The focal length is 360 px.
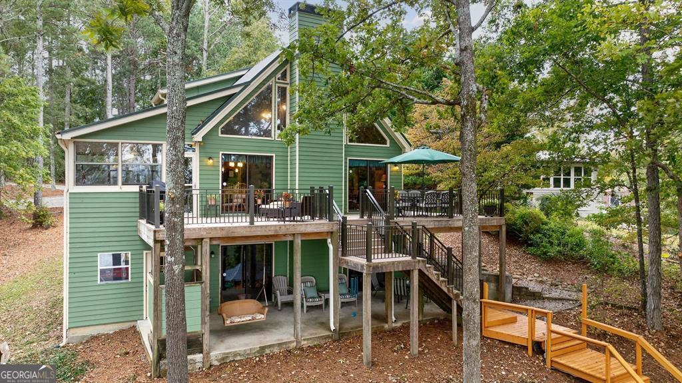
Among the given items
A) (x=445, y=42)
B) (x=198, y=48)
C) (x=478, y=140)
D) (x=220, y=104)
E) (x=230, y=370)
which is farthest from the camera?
(x=198, y=48)

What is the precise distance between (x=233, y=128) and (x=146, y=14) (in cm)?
563

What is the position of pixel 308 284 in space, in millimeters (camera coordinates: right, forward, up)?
(-1033, 11625, -2962)

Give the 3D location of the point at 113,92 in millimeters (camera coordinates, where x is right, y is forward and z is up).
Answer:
(-18750, 29953, 8126)

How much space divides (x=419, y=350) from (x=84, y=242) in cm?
918

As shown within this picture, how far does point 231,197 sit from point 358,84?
17.4ft

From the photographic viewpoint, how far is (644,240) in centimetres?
1611

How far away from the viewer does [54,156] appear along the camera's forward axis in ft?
92.8

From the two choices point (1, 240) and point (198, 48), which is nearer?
point (1, 240)

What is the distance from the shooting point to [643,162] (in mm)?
8383

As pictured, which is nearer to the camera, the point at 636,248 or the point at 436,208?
the point at 436,208

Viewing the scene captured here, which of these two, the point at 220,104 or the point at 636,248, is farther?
the point at 636,248

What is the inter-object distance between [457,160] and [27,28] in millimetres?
24269

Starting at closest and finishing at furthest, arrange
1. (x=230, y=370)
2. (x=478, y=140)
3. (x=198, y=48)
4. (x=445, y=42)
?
(x=230, y=370), (x=445, y=42), (x=478, y=140), (x=198, y=48)

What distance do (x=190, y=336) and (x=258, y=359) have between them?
1.56 meters

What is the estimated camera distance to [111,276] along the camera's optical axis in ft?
33.1

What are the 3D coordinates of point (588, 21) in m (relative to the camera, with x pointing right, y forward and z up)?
(5.28, 7.75, 3.62)

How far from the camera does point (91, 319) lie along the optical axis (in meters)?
9.91

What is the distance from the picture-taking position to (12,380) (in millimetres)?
3777

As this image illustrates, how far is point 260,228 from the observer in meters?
8.34

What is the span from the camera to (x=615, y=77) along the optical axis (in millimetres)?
8836

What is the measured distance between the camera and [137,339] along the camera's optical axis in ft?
31.2

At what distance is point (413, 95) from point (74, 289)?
1044 centimetres
